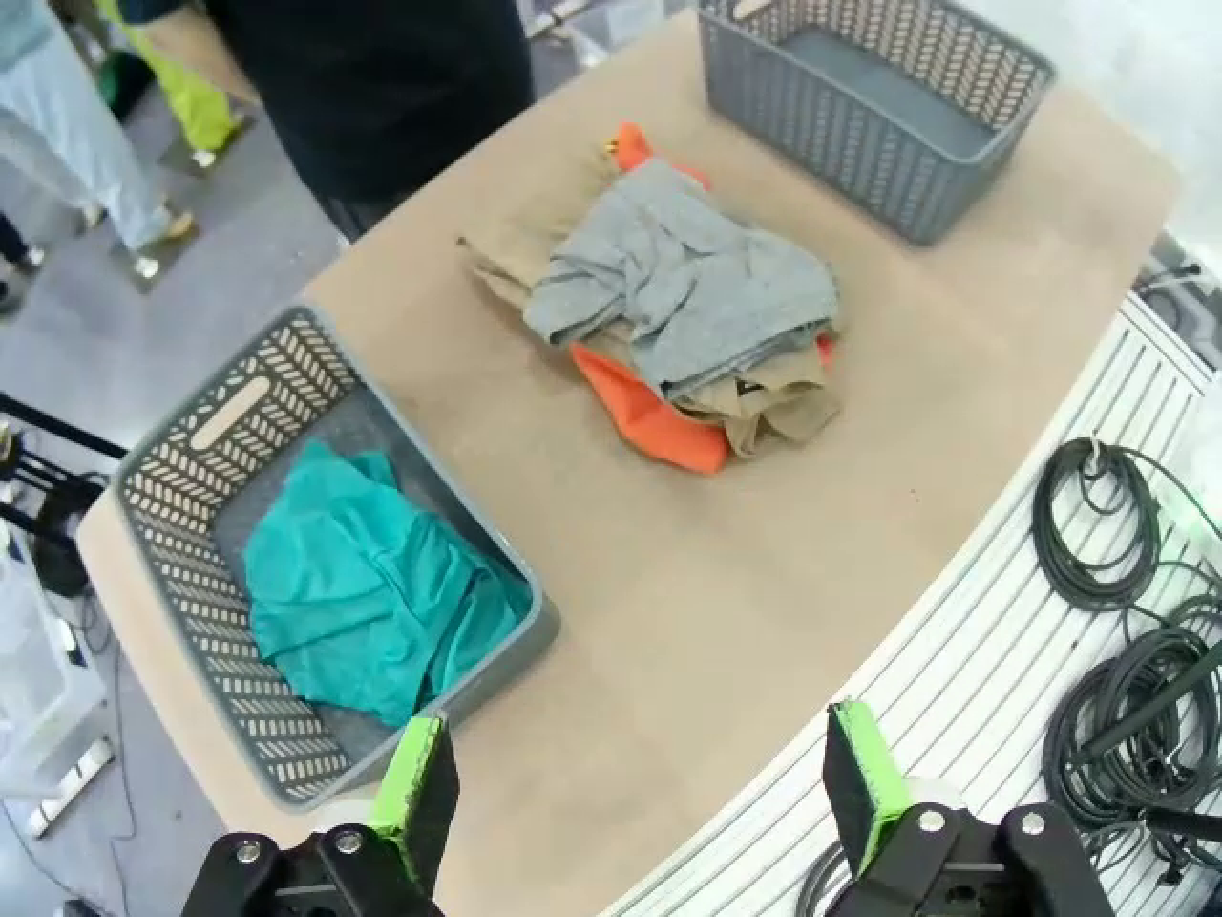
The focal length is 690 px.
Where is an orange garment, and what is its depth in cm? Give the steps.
Position in the image: (652, 425)
Endpoints: (587, 379), (720, 465)
Size in pixels = sqrt((720 - 587)^2 + (465 - 379)^2) = 158 px
Physical size: about 12.4 cm
Depth = focal length * physical size / size in pixels = 690 * 12.4 / 158 = 54.2 cm
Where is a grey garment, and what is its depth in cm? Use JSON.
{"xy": [715, 295], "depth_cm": 45.5}
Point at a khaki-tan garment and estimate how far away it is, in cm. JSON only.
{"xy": [510, 243], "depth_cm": 52.0}
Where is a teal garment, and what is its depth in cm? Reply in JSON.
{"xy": [375, 606], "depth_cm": 47.0}
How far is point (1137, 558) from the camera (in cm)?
60.4
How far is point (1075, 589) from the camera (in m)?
0.595
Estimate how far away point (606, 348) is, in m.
0.506
